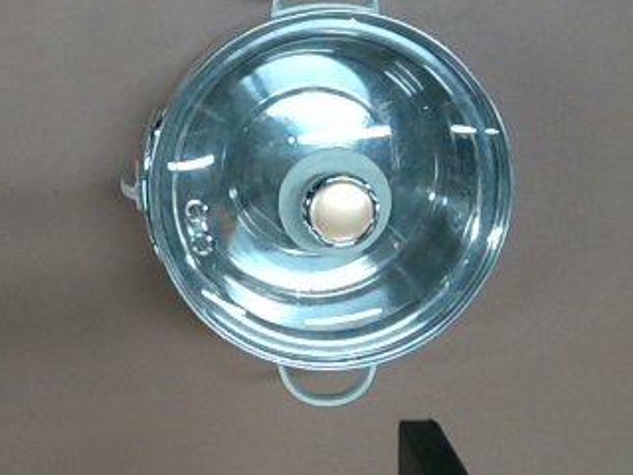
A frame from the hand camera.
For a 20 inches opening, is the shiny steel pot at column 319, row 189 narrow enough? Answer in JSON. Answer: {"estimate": true}
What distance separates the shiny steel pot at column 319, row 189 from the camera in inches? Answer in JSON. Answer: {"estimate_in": 18.1}
